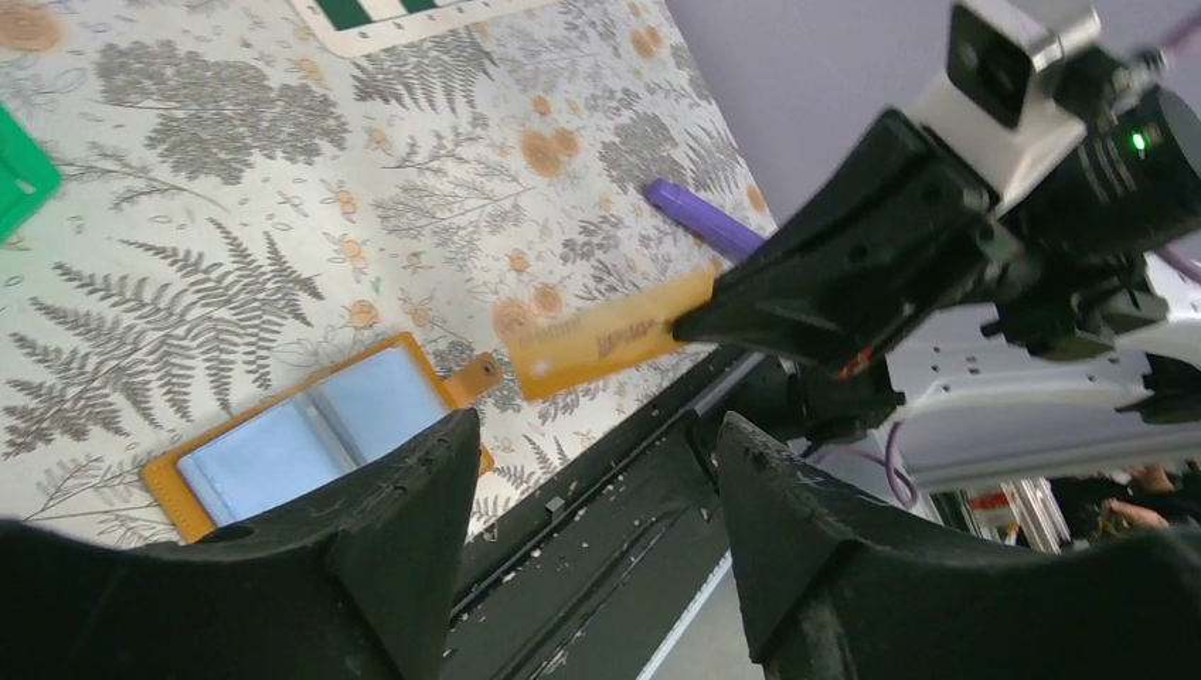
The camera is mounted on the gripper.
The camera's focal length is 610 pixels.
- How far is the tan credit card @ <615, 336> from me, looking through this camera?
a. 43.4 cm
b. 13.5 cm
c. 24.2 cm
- c.
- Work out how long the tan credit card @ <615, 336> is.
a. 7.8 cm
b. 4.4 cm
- a.
